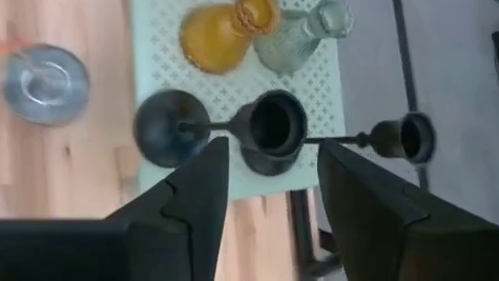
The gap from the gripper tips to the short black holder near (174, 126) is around 189mm.
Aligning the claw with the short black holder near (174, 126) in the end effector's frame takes 67mm left and 70mm down.
